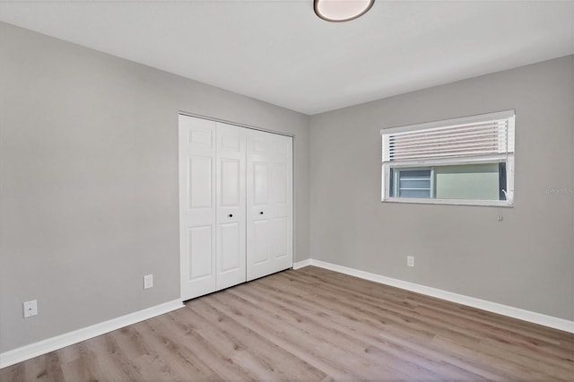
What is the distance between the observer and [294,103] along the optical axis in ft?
12.8

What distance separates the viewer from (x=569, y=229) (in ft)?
7.92

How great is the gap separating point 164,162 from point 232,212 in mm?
1073

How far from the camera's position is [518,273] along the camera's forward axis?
2664 millimetres

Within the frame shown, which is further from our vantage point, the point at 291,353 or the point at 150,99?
the point at 150,99

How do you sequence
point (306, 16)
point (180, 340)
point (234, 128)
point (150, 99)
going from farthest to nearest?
point (234, 128), point (150, 99), point (180, 340), point (306, 16)

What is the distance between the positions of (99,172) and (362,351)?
271cm

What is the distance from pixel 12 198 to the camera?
1.98 m

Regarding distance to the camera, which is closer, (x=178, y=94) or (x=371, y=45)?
(x=371, y=45)

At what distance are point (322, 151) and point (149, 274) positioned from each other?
2.99 m

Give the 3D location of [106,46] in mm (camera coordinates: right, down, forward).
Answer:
(-1567, -1256, 2305)

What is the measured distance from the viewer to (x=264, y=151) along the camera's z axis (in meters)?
3.88

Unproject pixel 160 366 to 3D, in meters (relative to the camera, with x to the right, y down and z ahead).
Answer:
(-0.93, 1.28, 1.94)

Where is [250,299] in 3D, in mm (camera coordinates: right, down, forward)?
(-423, 1270, 3098)

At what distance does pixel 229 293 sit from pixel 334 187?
216 cm

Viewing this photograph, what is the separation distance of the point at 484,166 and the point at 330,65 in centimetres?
202

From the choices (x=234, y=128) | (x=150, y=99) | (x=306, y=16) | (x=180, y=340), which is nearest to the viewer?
(x=306, y=16)

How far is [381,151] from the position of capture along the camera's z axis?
3.65m

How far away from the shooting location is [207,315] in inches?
107

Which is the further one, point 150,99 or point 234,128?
point 234,128

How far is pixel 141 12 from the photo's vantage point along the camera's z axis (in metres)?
1.86

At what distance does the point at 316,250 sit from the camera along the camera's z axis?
448 cm

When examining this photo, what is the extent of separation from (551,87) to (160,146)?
3.84 metres
